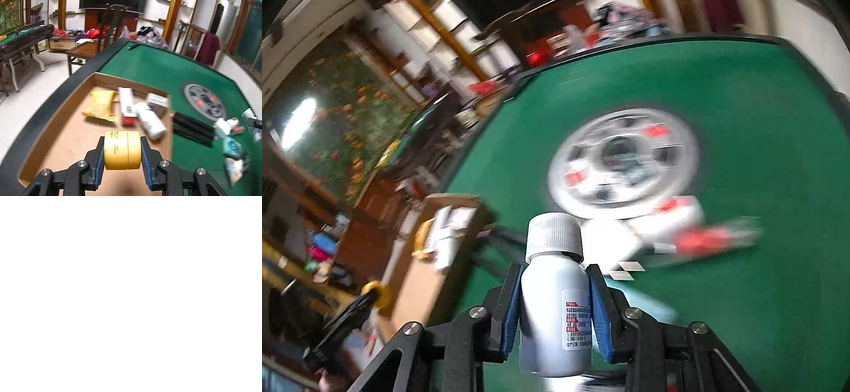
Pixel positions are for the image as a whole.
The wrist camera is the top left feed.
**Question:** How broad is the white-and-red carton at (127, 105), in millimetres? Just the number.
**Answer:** 30

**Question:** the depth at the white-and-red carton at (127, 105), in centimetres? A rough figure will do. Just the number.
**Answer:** 25

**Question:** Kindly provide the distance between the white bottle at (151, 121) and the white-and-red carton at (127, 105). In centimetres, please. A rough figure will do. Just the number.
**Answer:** 6

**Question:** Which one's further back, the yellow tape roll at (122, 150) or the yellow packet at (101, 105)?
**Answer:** yellow packet

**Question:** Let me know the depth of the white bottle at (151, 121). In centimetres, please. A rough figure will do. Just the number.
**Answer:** 23

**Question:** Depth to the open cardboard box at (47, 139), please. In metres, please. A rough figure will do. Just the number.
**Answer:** 0.18

